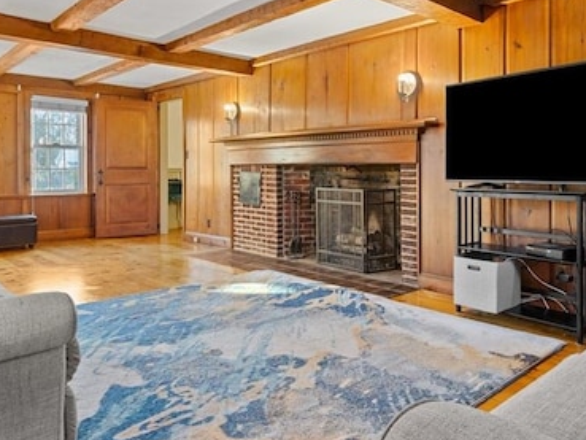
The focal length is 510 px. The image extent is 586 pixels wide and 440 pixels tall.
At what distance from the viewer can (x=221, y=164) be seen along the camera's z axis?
22.8 ft

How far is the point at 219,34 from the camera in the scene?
4.65 metres

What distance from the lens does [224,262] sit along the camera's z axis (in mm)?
5699

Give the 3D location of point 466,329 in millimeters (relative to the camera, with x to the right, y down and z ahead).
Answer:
(1093, 688, 3119)

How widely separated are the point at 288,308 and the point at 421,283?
1.27 metres

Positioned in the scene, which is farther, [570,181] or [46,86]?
[46,86]

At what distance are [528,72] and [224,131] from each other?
4.45m

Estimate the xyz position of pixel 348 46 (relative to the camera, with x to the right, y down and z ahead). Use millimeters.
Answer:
(552, -1706, 4855)

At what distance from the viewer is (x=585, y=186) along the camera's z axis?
3.19m

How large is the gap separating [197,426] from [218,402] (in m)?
0.20

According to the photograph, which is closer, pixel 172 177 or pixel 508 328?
pixel 508 328

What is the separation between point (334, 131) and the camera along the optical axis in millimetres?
4858

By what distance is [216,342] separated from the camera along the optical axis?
3.10 metres

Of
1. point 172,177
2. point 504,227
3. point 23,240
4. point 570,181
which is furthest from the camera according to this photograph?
point 172,177

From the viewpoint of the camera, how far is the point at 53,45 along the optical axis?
492cm

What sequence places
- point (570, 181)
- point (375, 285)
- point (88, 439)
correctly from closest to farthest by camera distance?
point (88, 439) → point (570, 181) → point (375, 285)

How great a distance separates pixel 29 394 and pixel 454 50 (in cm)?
356

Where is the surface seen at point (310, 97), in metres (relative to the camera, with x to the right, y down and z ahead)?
(0.20, -1.31, 5.36)

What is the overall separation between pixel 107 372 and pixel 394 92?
3.12 meters

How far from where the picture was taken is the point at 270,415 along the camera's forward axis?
86.9 inches

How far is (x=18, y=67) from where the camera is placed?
7001mm

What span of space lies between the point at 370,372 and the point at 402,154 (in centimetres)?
225
